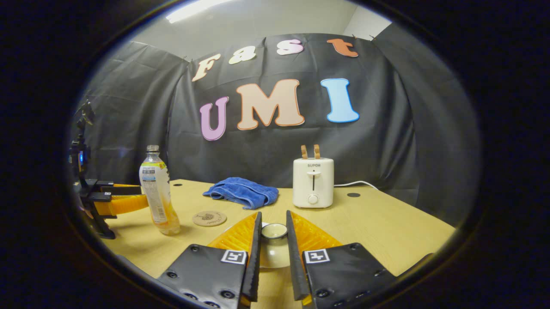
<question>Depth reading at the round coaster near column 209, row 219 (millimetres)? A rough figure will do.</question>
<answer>318 millimetres.</answer>
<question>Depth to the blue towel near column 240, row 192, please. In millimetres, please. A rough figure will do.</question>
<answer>About 491 millimetres.</answer>
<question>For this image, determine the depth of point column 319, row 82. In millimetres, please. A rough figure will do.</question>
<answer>I'd say 684 millimetres.</answer>
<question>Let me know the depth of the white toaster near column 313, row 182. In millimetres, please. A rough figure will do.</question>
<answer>415 millimetres or so.</answer>
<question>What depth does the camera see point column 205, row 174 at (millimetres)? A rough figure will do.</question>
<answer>Looks like 914 millimetres.</answer>
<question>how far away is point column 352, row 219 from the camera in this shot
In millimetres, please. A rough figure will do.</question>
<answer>Somewhere near 310 millimetres.</answer>
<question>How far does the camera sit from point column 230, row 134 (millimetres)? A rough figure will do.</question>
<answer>Roughly 842 millimetres.</answer>
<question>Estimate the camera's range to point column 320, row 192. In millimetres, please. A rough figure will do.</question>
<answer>It's about 411 millimetres away.</answer>
